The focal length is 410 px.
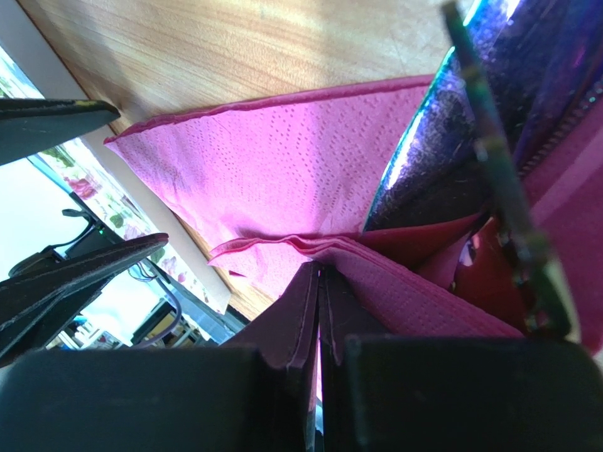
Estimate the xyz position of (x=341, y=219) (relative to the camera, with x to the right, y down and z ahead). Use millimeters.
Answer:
(11, -2, 111)

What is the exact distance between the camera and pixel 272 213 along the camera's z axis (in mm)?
138

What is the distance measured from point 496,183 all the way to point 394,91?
2.3 centimetres

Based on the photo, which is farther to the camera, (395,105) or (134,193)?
(134,193)

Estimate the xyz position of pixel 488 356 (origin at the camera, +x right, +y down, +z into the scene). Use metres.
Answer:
(0.015, 0.011, 0.032)

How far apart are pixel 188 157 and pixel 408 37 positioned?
10.6 centimetres

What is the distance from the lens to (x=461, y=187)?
0.235 ft

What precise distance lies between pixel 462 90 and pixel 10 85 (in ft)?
1.12

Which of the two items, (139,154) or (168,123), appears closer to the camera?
(168,123)

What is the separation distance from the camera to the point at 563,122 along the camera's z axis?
51mm

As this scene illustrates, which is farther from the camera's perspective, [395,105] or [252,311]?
[252,311]

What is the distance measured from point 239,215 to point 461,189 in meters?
0.10

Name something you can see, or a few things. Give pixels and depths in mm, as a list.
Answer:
- utensils (452, 132): 65 mm
- paper napkin (283, 160): 109 mm

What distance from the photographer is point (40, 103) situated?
158mm

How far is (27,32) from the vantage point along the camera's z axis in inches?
6.66

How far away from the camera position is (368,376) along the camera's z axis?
3.2 cm

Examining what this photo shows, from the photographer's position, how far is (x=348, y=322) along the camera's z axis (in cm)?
8.9

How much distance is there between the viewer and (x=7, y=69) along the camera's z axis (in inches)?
9.94
